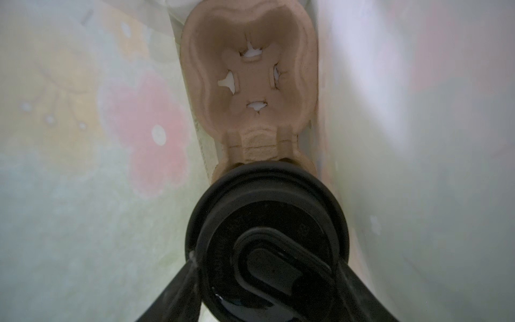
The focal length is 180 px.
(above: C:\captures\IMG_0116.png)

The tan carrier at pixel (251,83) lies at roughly 6.8 in from the camera.
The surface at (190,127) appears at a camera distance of 5.9 in.
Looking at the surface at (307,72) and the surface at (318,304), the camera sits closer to the surface at (318,304).
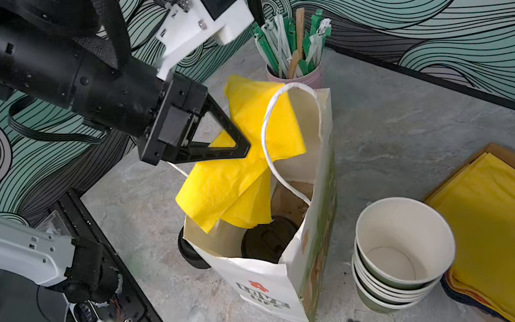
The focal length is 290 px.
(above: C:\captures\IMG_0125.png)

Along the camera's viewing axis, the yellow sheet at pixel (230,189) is 11.6 in out.
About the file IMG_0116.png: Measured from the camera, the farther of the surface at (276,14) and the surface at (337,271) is the surface at (276,14).
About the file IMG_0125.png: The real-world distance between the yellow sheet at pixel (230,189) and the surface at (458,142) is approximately 20.3 in.
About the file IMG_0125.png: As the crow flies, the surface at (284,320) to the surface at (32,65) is 18.1 in.
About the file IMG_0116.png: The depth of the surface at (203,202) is 3.2 in.
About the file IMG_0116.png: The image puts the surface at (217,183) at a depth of 3.2 in.
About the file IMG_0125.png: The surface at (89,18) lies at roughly 7.0 in from the camera.
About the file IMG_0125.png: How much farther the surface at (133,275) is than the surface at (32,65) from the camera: 14.7 in.
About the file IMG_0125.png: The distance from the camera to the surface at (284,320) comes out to 18.6 in.
